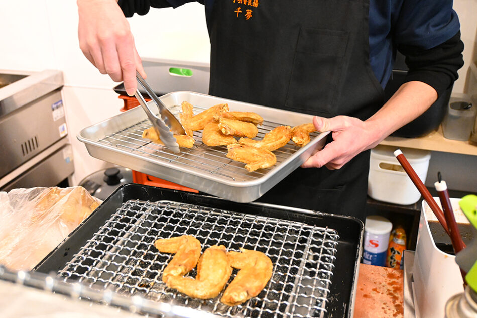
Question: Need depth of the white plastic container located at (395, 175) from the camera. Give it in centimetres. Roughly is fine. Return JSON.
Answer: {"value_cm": 156}

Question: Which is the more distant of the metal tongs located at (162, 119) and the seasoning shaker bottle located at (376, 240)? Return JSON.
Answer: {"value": "seasoning shaker bottle"}

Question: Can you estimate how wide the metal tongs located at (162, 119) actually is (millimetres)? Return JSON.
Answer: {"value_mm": 33}

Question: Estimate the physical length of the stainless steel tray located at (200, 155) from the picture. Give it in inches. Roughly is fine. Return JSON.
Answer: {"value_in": 15}

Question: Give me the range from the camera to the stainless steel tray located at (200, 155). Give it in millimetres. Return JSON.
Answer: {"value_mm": 1028}

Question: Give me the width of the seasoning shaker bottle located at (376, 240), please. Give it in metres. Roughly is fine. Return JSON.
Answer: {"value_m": 0.06}

